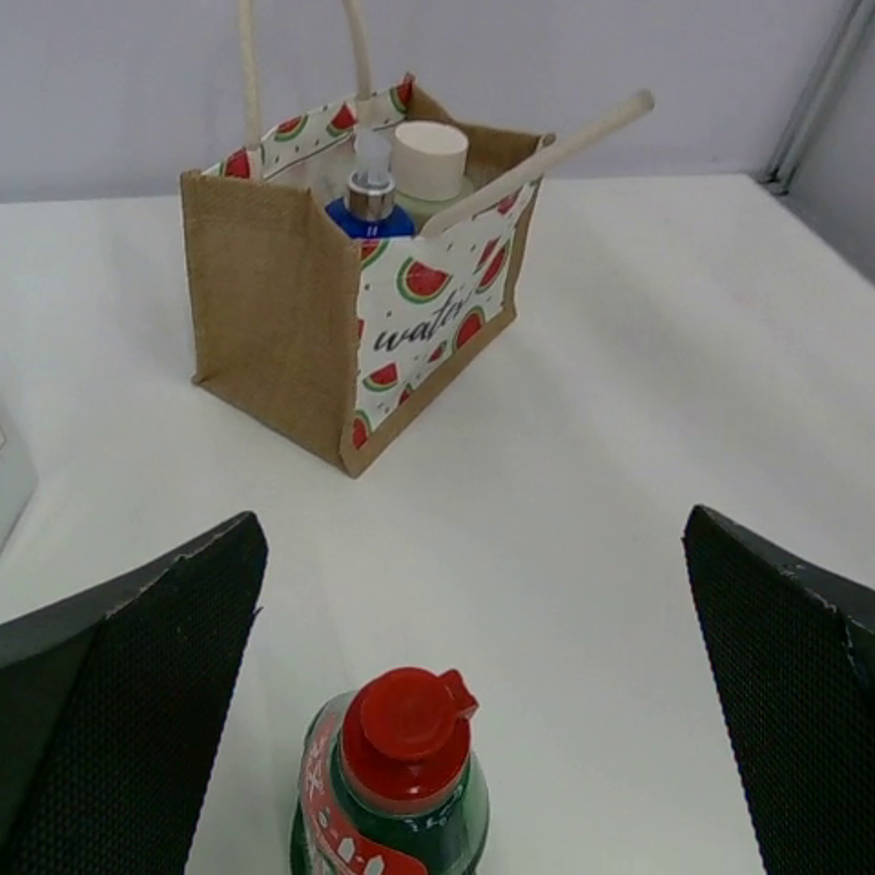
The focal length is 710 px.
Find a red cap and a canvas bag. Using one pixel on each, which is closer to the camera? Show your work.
Red cap: pixel (405, 728), depth ≈ 15.6 cm
Canvas bag: pixel (332, 336), depth ≈ 40.3 cm
Depths: 15.6 < 40.3
Closer to the camera: red cap
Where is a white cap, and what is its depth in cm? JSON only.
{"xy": [429, 159], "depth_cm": 43.9}
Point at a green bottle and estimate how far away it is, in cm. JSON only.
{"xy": [392, 788], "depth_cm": 15.9}
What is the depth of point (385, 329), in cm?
41.2
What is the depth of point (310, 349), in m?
0.418
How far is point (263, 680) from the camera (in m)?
0.356
